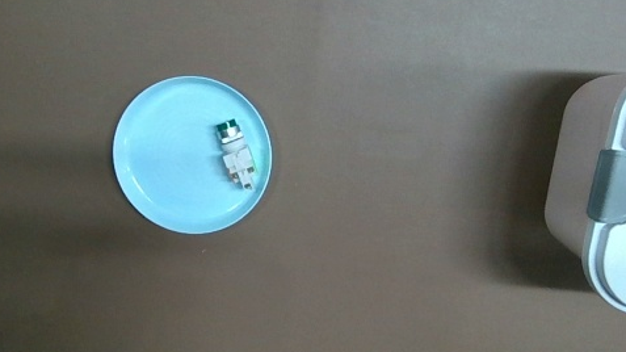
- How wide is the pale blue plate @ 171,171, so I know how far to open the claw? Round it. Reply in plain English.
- The width across the pale blue plate @ 171,171 works out to 18 centimeters.
